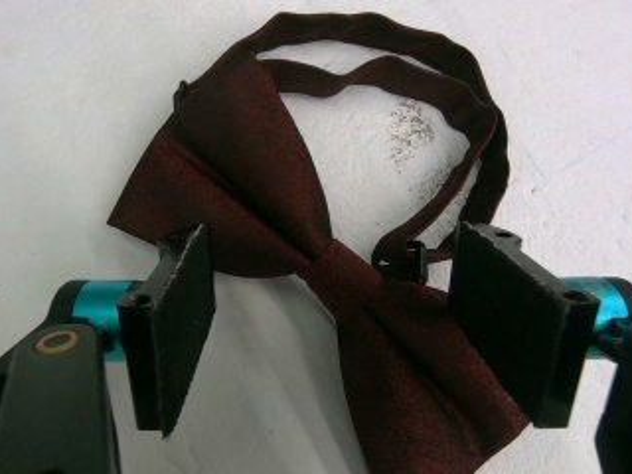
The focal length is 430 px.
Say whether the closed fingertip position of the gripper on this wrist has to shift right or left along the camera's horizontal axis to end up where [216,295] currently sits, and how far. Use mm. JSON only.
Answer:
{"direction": "left", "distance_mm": 30}

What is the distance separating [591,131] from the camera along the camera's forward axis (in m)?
0.180

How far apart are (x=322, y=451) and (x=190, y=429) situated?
0.036m

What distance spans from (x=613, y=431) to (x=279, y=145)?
2.94 inches

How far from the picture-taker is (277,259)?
3.73 inches

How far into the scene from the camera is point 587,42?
0.638 feet

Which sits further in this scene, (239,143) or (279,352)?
(279,352)

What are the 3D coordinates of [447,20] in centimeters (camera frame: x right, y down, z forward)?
(5.2, -8.6, 17.4)

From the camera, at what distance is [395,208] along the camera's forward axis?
144mm

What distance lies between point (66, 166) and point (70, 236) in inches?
0.81

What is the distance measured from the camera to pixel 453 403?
97 millimetres

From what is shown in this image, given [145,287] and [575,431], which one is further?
[575,431]

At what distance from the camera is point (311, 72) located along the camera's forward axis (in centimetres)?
13.3

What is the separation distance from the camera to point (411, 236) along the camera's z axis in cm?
13.1

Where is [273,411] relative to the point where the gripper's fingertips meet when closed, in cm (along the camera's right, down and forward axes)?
(-1.3, 4.1, 0.3)

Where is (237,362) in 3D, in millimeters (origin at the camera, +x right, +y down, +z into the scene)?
(-21, 34, 116)

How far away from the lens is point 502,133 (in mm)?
147

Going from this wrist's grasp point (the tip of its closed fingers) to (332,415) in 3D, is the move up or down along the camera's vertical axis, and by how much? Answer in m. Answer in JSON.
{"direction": "down", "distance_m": 0.043}

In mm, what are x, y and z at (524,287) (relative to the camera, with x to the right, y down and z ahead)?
(36, 9, 77)

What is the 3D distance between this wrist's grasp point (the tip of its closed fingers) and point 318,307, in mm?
20

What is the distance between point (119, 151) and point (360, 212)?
7.6 centimetres

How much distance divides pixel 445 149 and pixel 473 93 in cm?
2.0

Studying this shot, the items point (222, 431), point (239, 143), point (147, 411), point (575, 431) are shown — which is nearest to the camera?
point (147, 411)

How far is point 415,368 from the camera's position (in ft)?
0.316

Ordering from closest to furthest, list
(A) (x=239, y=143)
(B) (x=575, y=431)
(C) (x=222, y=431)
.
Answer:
(A) (x=239, y=143) → (C) (x=222, y=431) → (B) (x=575, y=431)

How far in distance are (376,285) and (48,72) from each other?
0.114m
